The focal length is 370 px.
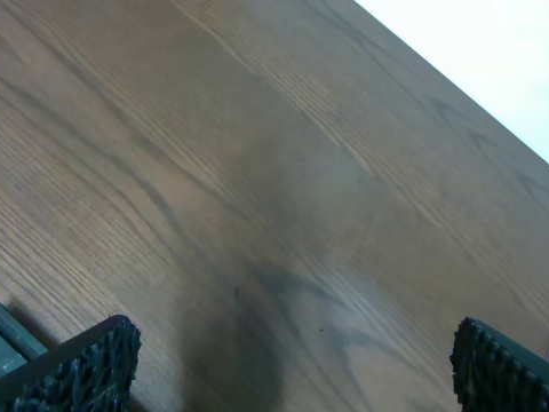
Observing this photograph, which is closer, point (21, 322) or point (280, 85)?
point (21, 322)

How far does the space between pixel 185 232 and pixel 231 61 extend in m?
0.27

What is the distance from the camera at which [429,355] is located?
39.9 centimetres

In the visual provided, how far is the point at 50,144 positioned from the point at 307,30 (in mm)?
431

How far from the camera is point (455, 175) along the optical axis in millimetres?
561

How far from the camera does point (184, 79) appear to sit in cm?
47.7

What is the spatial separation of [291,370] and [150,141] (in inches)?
11.08

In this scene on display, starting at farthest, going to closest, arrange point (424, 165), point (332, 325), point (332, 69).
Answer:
point (332, 69) → point (424, 165) → point (332, 325)

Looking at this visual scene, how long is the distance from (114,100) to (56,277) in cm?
20.8

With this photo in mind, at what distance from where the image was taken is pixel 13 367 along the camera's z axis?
0.891 ft

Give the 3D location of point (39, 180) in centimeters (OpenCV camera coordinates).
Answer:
(-22.0, -2.4, 36.2)

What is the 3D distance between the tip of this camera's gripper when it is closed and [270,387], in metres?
0.27

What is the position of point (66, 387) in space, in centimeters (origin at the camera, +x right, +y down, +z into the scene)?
(-3.9, 3.4, 7.1)

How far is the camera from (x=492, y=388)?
77 mm

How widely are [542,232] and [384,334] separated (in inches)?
14.45

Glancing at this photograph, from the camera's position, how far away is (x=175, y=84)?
0.47 m

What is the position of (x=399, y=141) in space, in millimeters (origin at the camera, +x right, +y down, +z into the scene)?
(192, -99, 557)

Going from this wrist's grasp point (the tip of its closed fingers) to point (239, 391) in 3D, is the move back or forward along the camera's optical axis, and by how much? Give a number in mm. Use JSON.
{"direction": "forward", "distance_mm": 232}

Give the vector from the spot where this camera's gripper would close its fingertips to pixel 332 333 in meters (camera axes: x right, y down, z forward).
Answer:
(0.054, 0.097, 0.282)

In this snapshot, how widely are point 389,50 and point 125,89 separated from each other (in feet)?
1.54

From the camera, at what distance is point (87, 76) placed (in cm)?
43.5

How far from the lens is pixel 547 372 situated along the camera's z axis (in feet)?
0.20

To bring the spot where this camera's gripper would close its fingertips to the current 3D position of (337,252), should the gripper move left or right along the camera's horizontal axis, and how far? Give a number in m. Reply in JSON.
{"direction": "right", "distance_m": 0.069}

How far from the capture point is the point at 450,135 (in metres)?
0.61

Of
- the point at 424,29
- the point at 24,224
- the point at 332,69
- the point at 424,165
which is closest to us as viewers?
the point at 24,224

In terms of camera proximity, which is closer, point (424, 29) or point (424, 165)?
point (424, 165)
